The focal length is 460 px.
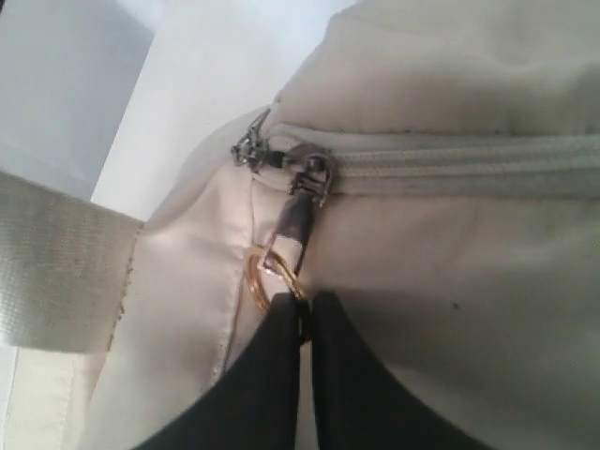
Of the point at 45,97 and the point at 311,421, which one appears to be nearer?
the point at 311,421

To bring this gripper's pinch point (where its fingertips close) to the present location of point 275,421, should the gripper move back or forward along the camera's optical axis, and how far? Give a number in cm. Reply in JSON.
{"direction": "back", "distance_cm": 5.4}

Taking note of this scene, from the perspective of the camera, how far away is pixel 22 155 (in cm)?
46.5

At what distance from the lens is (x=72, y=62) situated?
0.518 meters

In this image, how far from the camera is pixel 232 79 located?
0.444 m

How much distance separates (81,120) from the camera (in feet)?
1.707

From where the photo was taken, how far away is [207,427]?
63mm

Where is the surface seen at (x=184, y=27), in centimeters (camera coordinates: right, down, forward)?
(-14.0, -21.4, 56.4)

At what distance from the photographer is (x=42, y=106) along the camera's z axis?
1.590 feet

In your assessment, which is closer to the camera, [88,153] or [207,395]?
[207,395]

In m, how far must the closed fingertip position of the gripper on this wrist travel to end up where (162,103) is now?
0.440

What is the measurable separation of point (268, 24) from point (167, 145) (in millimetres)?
154

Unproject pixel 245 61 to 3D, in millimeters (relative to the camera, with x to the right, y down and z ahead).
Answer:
(-52, -137, 444)

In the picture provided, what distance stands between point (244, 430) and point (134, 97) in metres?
0.547

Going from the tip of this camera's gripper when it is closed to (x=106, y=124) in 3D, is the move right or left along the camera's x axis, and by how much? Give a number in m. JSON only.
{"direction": "left", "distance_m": 0.230}

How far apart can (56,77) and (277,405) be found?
1.733 ft

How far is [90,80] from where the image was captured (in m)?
0.535

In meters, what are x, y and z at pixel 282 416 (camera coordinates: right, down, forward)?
(-0.002, 0.031, 0.067)

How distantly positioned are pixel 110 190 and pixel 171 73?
0.502 feet

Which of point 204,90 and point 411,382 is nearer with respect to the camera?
point 411,382

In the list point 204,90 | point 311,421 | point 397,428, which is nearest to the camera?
point 397,428

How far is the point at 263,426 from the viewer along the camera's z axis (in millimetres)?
64

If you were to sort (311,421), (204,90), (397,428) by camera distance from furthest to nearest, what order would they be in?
(204,90)
(311,421)
(397,428)

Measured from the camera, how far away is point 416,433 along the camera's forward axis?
0.062m

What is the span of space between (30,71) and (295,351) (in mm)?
502

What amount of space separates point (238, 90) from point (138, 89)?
0.193m

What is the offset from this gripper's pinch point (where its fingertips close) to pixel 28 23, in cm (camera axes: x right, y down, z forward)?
(-28.0, -21.7, 35.9)
